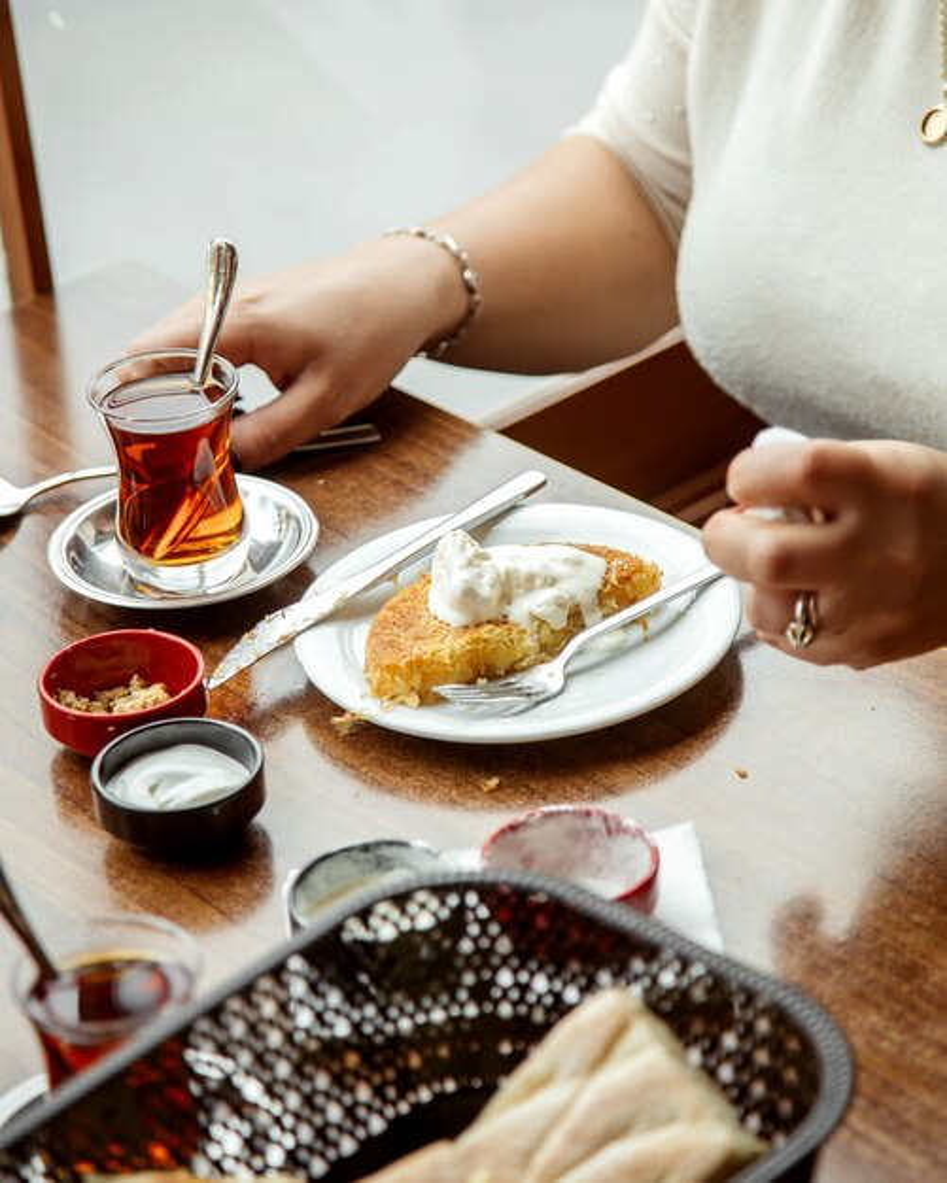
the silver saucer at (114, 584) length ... 126 millimeters
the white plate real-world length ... 187 millimeters
